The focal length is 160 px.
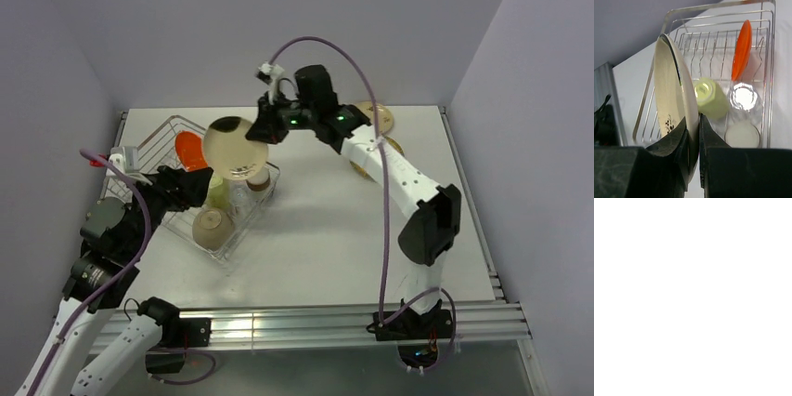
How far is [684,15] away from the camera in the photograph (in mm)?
625

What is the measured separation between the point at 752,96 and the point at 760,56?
19.9cm

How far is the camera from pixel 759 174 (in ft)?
0.098

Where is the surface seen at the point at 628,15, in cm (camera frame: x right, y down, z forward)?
(-21.9, -28.4, 55.7)

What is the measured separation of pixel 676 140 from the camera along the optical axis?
0.087 m

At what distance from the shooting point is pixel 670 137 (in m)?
0.091

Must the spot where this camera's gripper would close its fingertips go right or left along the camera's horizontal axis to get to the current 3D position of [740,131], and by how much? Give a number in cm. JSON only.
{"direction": "right", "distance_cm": 9.0}

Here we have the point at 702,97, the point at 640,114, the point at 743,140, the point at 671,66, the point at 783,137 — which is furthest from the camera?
the point at 640,114

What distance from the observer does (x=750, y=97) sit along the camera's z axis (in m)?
0.324

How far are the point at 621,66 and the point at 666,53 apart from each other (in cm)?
54.3

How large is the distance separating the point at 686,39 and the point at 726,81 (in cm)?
22.9

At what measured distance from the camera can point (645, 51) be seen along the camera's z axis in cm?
64.2

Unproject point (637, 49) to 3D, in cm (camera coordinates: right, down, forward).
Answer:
(-23.2, -20.5, 68.5)

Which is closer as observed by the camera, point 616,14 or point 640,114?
point 640,114

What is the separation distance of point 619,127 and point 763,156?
1.907 ft

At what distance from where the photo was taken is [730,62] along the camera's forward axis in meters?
0.493

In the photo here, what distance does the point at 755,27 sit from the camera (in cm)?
50.0

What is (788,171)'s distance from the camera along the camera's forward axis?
30mm

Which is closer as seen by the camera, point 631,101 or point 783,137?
point 783,137

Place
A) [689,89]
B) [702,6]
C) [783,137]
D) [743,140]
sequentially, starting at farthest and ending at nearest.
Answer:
1. [702,6]
2. [783,137]
3. [743,140]
4. [689,89]

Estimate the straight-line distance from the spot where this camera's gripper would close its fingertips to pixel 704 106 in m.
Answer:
0.196

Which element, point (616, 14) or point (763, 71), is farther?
point (616, 14)

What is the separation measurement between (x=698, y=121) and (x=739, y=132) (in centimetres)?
21.7

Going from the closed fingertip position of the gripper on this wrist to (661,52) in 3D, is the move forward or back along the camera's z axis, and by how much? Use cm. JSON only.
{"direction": "forward", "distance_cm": 4.2}

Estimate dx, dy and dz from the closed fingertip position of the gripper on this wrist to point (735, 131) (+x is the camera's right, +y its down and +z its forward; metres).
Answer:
(0.080, 0.047, 0.166)

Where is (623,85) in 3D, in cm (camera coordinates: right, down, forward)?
(-26.1, -5.2, 62.4)

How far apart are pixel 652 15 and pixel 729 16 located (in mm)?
276
